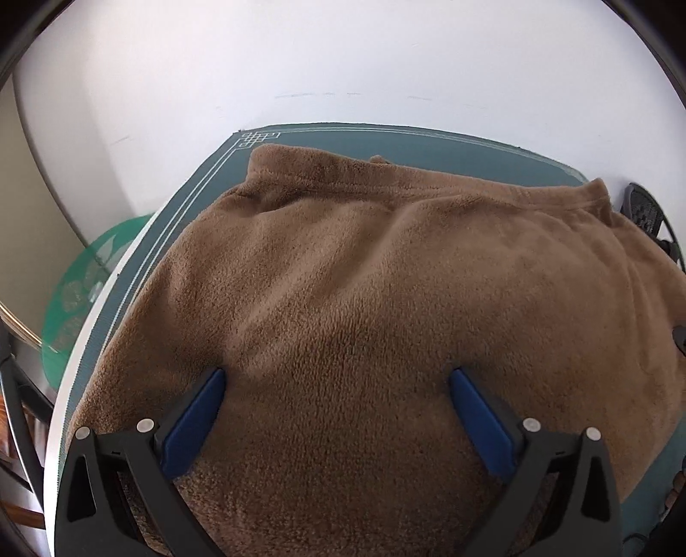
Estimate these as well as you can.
Q1. From where this photo was taken, how far away is the spot at (245,453)?
A1. 7.8 centimetres

Q2. Judge whether the spot at (460,150) lies more than 60 centimetres away from the camera. Yes or no?
A2. No

Q3. Depth-wise, which is further back, the spot at (281,512) or the spot at (396,324)?
A3. The spot at (396,324)

Q4. From this vantage point, how far off is the spot at (415,125)?
A4. 36.9 centimetres

Q5. How far off is the spot at (296,325) from whoever took this picture?
A5. 10.3 centimetres

Q6. Camera-to-spot at (432,488) range?
A6. 7.0 centimetres

Q7. Please estimate how far the spot at (296,325) lies from the spot at (245,453).
A7. 5.5 centimetres

